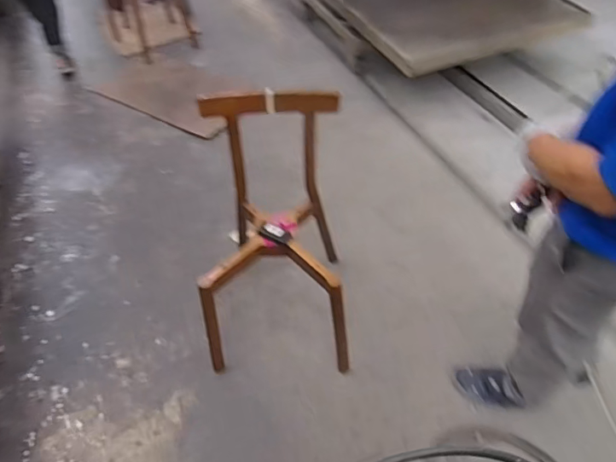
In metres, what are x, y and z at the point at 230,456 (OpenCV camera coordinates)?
(-0.236, 0.690, 1.460)

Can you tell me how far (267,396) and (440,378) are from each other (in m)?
0.595

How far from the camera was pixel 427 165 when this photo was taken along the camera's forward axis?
2389 millimetres

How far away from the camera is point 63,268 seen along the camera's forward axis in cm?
205.1

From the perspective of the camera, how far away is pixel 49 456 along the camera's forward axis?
1506 mm

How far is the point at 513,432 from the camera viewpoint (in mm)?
1463

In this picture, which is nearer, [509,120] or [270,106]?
[270,106]

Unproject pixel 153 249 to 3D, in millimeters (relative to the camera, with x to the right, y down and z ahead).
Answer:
(-694, 82, 2139)

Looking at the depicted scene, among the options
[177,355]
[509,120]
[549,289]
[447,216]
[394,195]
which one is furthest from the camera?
[509,120]

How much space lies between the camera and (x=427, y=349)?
1.721 meters

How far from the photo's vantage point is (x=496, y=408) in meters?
1.502

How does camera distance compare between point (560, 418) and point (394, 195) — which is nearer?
point (560, 418)

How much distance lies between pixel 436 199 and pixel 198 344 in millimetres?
1215

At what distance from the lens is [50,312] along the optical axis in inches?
74.44

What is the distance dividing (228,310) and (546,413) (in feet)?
3.673

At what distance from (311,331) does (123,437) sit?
69.9 centimetres

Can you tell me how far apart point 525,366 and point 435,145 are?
4.503 feet

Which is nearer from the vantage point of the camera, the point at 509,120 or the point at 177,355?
the point at 177,355

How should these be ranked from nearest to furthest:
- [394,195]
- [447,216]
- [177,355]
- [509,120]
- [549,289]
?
[549,289] < [177,355] < [447,216] < [394,195] < [509,120]

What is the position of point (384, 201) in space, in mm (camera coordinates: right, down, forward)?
(358, -138, 2240)

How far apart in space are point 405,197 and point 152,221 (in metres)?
1.194

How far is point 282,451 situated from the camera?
1.460m

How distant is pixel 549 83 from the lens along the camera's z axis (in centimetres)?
248.1
